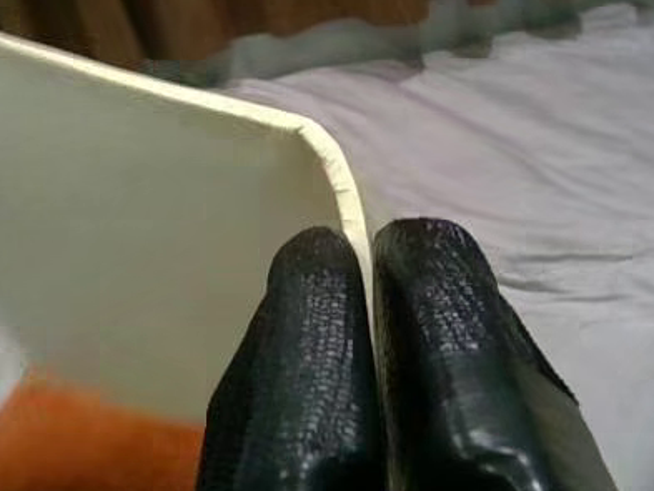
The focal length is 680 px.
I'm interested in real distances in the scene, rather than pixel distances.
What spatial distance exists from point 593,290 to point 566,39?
692mm

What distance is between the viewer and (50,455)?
44.6 cm

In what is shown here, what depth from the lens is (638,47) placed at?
1.025 meters

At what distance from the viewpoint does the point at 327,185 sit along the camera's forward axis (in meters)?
0.101

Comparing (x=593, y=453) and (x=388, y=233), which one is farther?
(x=388, y=233)

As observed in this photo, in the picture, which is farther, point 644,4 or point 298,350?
point 644,4

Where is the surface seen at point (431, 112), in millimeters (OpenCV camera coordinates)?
(156, -198, 990)

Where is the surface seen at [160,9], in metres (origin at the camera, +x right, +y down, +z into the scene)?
(-0.289, -0.411, 1.135)

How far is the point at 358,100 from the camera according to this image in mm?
1077

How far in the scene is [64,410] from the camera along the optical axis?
0.463m

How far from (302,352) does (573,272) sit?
565 millimetres

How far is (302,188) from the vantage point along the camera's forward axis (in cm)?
11.0

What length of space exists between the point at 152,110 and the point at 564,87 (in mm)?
947

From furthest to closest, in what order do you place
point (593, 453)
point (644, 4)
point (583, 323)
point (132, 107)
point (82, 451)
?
point (644, 4), point (583, 323), point (82, 451), point (132, 107), point (593, 453)

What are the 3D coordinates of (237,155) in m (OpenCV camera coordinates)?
(-0.016, -0.016, 0.118)

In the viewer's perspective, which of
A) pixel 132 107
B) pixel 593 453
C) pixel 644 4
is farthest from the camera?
pixel 644 4

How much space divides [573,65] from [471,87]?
158mm

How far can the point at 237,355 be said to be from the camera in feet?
0.236

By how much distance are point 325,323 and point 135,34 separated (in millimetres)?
1213

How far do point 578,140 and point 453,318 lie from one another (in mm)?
852

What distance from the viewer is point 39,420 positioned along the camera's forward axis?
1.521ft

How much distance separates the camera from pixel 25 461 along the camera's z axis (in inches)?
17.73

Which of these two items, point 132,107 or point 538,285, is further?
point 538,285
